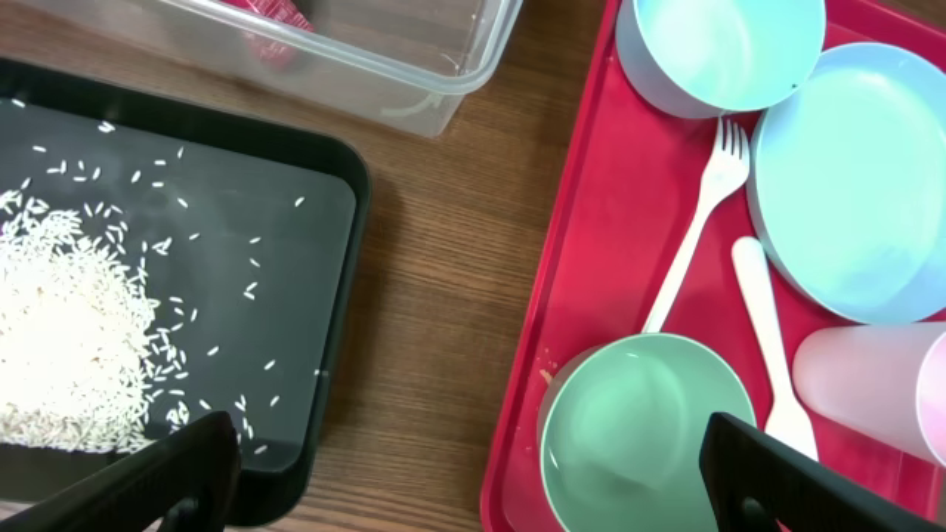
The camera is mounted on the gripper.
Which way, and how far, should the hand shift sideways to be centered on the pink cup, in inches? right: 8.4 in
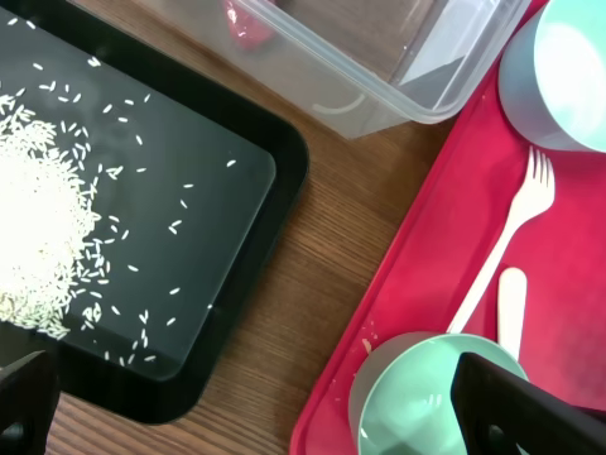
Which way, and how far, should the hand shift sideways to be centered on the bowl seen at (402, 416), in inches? right: 4.0 in
